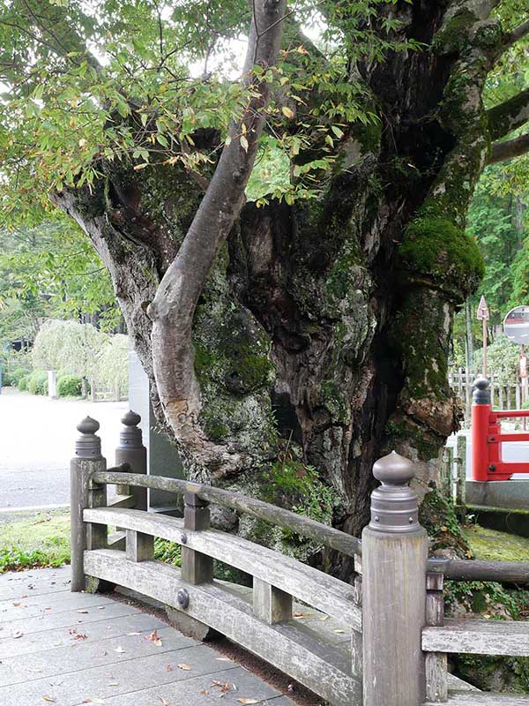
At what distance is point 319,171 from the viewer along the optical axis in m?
6.01

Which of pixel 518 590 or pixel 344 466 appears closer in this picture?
pixel 344 466

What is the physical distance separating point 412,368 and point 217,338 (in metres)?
1.81

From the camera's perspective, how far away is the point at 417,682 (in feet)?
9.01

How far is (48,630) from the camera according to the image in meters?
4.55

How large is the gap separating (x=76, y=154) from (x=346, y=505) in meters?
3.34

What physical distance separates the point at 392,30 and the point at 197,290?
3618 mm

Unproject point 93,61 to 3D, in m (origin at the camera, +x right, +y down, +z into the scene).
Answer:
(-1.40, -2.37, 5.75)

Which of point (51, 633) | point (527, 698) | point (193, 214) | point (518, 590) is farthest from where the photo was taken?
point (518, 590)

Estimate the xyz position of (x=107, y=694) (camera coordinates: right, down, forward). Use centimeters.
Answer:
(-80, 173, 357)

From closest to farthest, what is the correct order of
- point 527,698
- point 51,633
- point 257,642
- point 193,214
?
point 527,698
point 257,642
point 51,633
point 193,214

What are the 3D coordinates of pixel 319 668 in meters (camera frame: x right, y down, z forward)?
(0.26, 1.48, 3.31)

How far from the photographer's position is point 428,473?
605 centimetres

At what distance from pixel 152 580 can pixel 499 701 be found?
2595 millimetres

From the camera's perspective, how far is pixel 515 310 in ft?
48.9

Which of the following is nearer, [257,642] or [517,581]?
[517,581]

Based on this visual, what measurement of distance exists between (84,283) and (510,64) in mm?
6381

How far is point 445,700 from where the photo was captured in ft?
9.02

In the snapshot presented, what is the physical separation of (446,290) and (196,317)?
7.27 ft

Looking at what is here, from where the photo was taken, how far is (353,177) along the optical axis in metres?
5.91

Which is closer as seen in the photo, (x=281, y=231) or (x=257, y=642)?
(x=257, y=642)

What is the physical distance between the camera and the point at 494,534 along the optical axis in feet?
29.9

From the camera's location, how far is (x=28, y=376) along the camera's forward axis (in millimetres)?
43000
